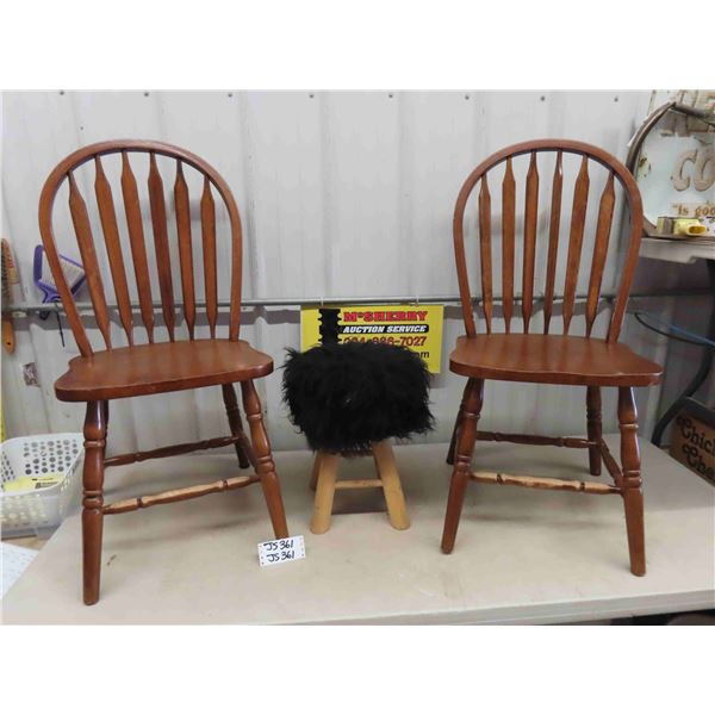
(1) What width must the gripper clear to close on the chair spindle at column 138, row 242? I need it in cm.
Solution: 2.7 cm
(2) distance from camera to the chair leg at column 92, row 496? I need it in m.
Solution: 1.161 m
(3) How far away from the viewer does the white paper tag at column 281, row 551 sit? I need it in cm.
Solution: 128.7 cm
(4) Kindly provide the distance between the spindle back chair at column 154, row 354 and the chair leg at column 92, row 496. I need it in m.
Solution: 0.314 m
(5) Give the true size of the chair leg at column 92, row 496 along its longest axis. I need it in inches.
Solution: 14.8 in
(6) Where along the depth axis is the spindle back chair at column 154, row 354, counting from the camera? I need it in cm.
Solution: 132.1 cm
